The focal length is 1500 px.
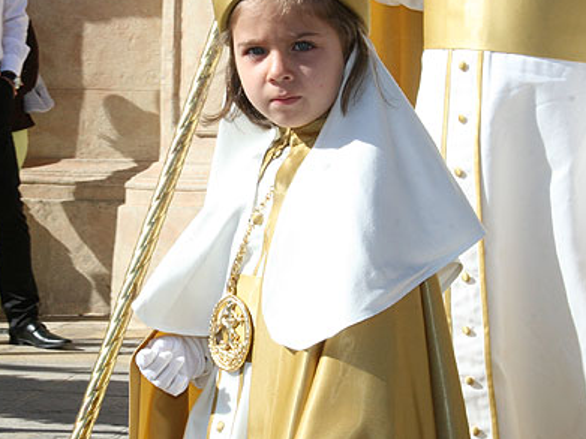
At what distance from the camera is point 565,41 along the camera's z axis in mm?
3210

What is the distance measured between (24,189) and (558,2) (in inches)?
214

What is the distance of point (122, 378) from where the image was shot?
642 cm

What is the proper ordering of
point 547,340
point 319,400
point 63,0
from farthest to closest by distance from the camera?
point 63,0 → point 547,340 → point 319,400

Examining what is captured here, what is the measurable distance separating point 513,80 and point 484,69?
0.07m

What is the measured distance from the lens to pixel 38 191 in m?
8.21

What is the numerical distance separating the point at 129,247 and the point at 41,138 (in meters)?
1.17

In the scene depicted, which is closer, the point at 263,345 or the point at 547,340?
the point at 263,345

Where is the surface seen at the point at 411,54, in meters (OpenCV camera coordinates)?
(0.29, -0.41, 3.71)

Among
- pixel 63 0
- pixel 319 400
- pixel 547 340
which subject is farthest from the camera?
pixel 63 0

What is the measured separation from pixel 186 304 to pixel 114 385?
3.31 m

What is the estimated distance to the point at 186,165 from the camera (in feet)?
24.7

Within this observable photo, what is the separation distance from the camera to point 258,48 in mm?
2726

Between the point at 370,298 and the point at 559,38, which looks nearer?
the point at 370,298

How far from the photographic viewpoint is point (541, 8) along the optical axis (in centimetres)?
321

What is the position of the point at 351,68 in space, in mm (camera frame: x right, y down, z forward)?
(107, -276, 2746)

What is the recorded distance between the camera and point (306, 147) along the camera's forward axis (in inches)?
111

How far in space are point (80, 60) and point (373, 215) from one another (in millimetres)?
6026

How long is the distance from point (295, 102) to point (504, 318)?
2.61 feet

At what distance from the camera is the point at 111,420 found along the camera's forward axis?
5.35m

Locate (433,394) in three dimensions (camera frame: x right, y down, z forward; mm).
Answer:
(245, 305, 2634)

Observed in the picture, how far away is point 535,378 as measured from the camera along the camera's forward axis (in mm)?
3193

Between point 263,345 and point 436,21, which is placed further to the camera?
point 436,21
